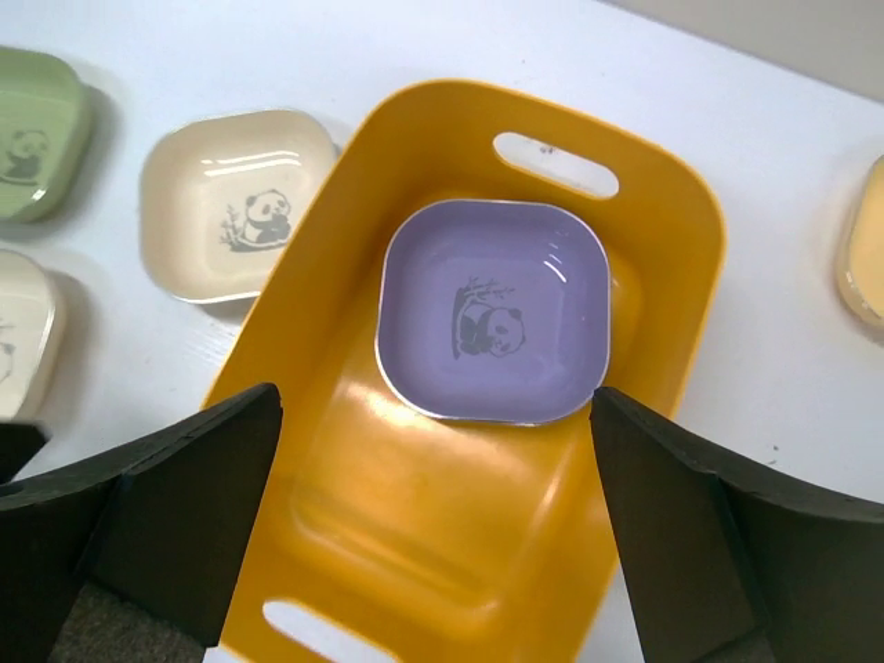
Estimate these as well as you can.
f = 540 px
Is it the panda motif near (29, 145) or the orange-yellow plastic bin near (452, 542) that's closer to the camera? The orange-yellow plastic bin is nearer the lens.
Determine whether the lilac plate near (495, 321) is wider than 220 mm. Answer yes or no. no
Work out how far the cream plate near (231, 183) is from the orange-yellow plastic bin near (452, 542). About 0.312 m apart.
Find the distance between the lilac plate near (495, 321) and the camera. Depth: 0.370 m.
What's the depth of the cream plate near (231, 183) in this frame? I'd say 0.419 m.
